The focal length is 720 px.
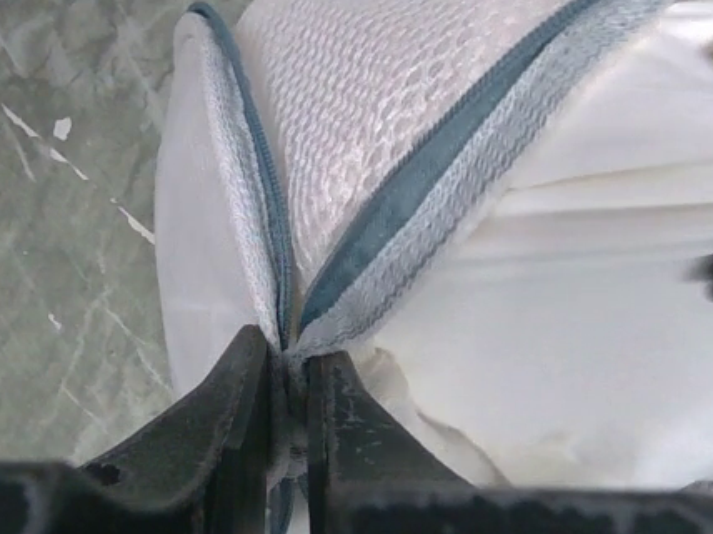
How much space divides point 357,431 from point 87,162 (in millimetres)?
219

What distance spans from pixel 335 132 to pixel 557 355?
0.06 metres

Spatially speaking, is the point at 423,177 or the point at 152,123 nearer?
the point at 423,177

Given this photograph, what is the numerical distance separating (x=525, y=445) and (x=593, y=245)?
48 mm

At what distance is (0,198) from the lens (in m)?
0.27

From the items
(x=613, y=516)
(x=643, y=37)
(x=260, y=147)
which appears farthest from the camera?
(x=260, y=147)

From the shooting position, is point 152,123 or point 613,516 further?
point 152,123

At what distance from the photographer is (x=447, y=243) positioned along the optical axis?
4.74 inches

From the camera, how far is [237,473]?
0.262 ft

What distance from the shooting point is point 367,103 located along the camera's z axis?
0.425 feet

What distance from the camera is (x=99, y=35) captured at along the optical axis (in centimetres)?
27.5

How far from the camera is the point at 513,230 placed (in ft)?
0.41

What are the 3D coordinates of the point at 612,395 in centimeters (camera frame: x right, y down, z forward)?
(4.9, 2.5, 14.1)

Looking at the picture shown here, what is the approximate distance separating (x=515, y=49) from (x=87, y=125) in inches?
8.06

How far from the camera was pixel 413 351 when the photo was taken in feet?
0.45

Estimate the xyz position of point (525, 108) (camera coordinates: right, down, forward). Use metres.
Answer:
(0.026, -0.025, 0.113)

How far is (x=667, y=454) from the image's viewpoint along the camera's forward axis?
145mm

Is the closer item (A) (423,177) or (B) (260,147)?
(A) (423,177)

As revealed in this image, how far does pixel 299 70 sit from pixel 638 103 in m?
0.07

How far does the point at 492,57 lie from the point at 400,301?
0.143 ft

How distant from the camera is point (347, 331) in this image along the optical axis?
0.12 metres

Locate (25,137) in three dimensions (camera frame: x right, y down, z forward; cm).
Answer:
(-12.6, -5.0, 26.8)

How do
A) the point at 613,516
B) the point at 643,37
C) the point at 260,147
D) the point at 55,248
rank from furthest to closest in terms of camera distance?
the point at 55,248 > the point at 260,147 > the point at 643,37 > the point at 613,516
